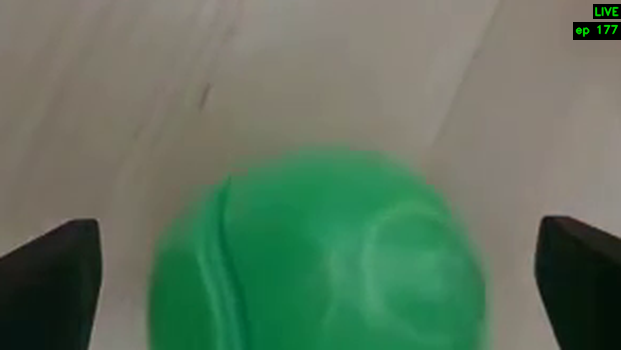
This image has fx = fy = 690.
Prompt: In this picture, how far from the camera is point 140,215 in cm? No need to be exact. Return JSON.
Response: {"result_cm": 12}

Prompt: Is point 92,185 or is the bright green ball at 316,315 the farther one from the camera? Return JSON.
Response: {"result": "point 92,185"}

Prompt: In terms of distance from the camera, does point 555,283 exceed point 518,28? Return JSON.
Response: {"result": false}

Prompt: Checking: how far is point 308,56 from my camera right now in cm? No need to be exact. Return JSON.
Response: {"result_cm": 12}

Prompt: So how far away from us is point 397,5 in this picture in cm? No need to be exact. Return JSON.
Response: {"result_cm": 13}

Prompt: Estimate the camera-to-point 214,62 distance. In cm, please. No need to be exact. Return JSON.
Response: {"result_cm": 12}

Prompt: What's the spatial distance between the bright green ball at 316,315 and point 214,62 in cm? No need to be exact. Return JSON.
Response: {"result_cm": 5}

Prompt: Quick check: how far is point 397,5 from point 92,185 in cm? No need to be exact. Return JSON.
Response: {"result_cm": 6}

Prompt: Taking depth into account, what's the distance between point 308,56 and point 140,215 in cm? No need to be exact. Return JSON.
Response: {"result_cm": 4}

